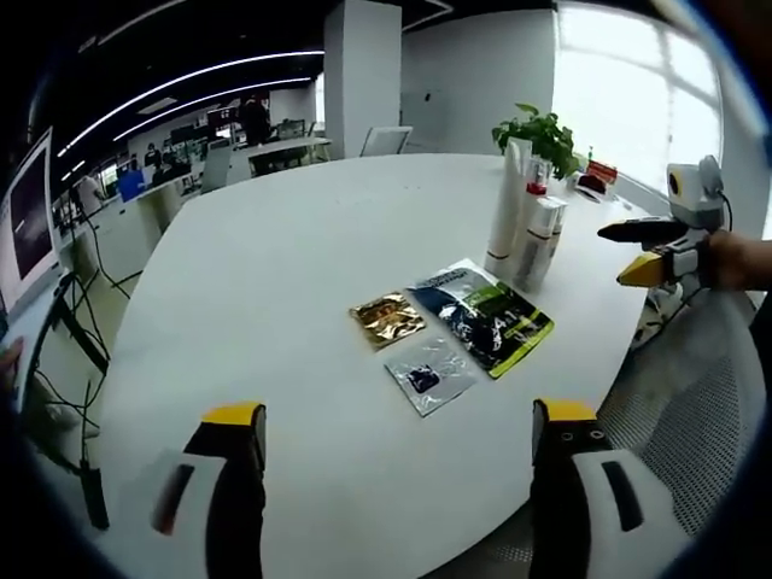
Query: Assuming identical actual sizes, which would cover fewer pixels: the plant at (x=553, y=144) or the gold foil sachet at (x=387, y=319)?
(A) the plant
(B) the gold foil sachet
Result: A
Query: Moving the gold foil sachet at (x=387, y=319) and the plant at (x=553, y=144) only sideways so that one eclipses the other as seen from the camera, which gets eclipsed, the gold foil sachet at (x=387, y=319) or the plant at (x=553, y=144)?
(A) the plant
(B) the gold foil sachet
Result: A
Query: Counting objects from the left edge of the photo, would the plant at (x=553, y=144) be counted before the gold foil sachet at (x=387, y=319)?
(A) yes
(B) no
Result: B
